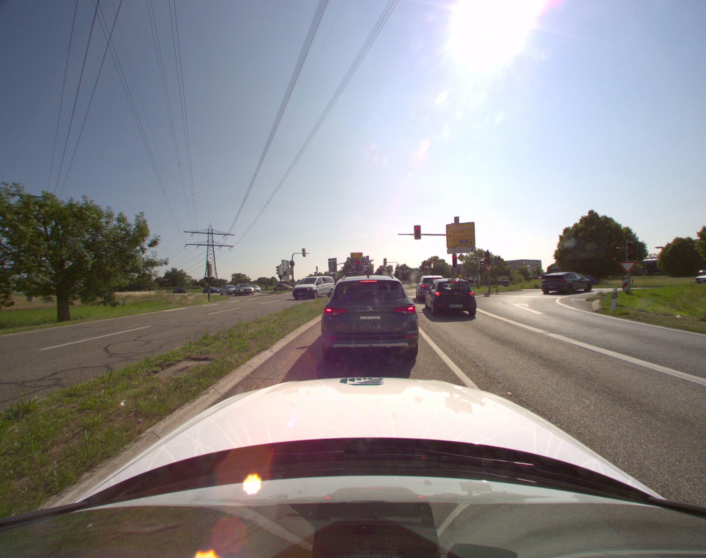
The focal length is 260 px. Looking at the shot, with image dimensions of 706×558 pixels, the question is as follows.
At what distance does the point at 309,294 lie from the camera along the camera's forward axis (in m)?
21.4

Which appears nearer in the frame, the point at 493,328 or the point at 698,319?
the point at 493,328

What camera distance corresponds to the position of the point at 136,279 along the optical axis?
15228 millimetres

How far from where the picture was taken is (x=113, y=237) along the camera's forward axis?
1263cm

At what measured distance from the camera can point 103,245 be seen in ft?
40.2

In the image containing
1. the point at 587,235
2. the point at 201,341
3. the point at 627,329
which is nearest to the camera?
the point at 201,341

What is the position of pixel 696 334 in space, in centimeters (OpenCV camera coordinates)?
(851, 143, 663)

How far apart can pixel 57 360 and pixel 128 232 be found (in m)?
10.4

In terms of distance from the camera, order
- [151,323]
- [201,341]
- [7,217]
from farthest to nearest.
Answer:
[7,217], [151,323], [201,341]

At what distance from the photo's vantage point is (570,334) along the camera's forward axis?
6.80 metres

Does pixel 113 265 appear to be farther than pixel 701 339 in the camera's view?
Yes

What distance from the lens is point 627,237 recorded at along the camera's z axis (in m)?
34.7

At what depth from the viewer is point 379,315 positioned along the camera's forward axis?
4498mm

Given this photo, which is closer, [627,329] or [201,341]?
[201,341]

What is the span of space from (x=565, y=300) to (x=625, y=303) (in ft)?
11.1

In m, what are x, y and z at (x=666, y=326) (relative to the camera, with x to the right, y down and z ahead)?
(9.02, 1.42, 7.73)

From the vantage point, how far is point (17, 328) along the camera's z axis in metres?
8.74

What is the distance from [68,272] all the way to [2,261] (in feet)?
9.06

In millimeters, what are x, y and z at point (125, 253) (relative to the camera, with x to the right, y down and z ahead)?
(-11716, -1179, 13346)

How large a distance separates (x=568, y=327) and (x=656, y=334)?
68.3 inches

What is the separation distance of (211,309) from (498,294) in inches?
797

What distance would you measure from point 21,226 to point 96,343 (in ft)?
27.7

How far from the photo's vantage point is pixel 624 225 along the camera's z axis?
3459cm
